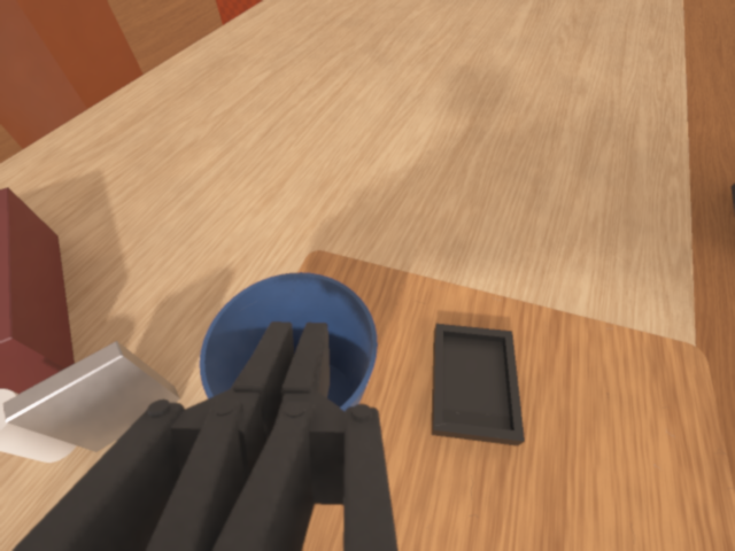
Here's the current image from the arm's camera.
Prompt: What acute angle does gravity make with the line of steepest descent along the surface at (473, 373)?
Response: around 90°

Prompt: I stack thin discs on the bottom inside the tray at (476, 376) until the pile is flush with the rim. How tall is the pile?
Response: around 0.8 centimetres

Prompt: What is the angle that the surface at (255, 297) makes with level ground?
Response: around 82°

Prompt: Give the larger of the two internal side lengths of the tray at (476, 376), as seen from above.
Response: around 6.6 centimetres

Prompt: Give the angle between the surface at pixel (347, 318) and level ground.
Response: around 81°

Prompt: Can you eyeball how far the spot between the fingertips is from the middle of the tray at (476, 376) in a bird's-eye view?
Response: around 10.5 centimetres

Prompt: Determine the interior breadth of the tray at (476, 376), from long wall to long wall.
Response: around 4.5 centimetres

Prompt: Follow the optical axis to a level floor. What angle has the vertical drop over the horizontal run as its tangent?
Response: around 54°

